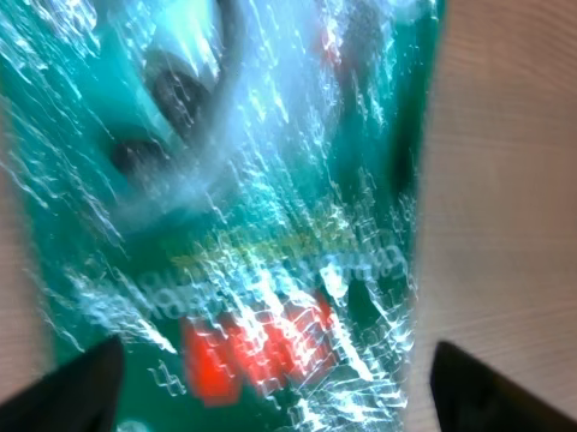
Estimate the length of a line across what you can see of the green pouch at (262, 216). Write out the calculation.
True size: about 14.3 cm
Endpoints: (28, 216), (417, 216)
Apparent size = 417 - 28 = 389 px
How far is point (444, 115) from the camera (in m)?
0.157
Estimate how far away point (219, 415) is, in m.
0.158
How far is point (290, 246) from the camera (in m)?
0.147
